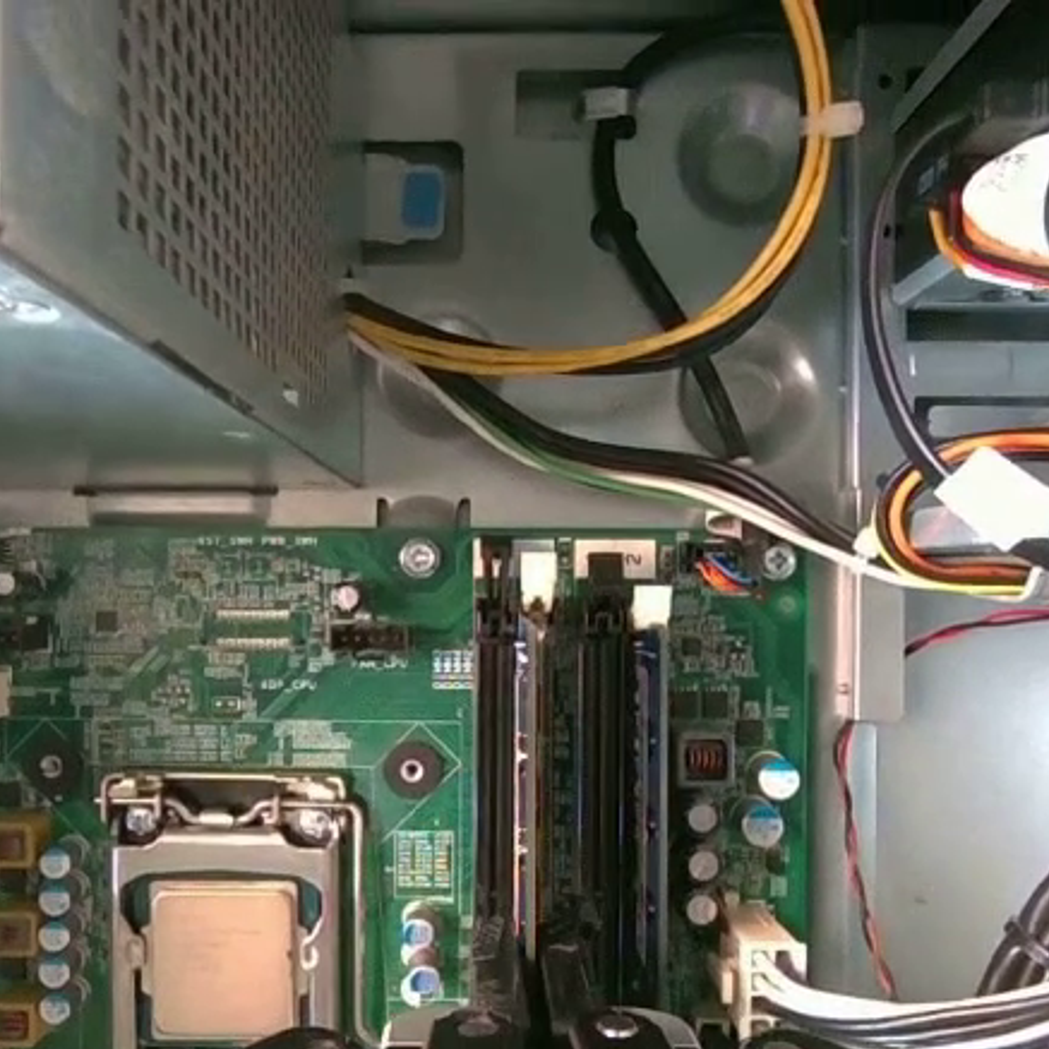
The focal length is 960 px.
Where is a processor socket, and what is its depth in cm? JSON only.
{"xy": [214, 951], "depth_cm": 19.1}
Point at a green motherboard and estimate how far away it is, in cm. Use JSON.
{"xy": [258, 649], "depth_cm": 19.6}
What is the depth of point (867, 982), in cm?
20.2
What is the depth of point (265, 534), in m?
0.20
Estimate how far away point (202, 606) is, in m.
0.20
